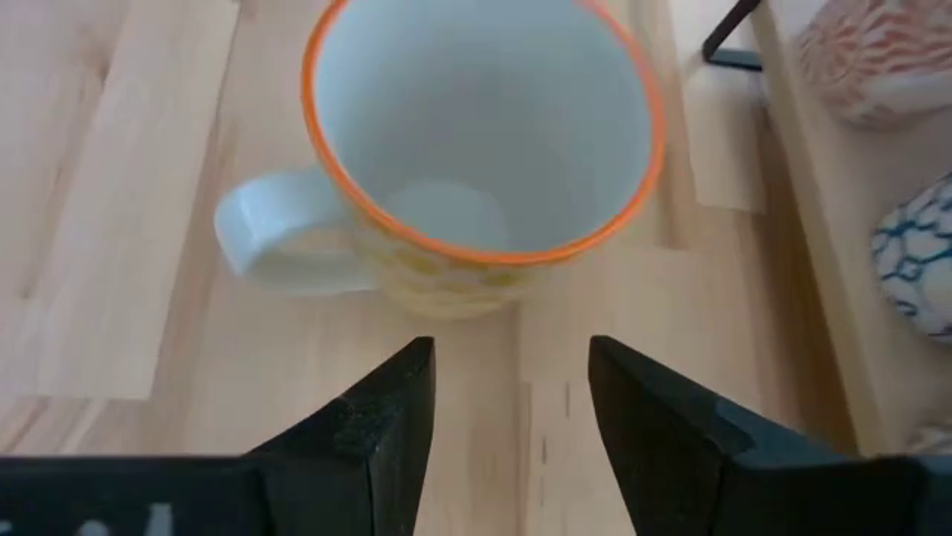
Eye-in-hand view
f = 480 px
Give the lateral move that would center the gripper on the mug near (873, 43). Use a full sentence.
For the fingers to line up with the mug near (873, 43), the hand should shift 144 millimetres right.
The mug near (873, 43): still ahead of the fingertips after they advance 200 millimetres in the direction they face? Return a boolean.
False
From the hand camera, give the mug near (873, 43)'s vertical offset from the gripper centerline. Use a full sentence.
In the gripper's own frame, the mug near (873, 43)'s up/down displacement from the approach line is 73 millimetres up.
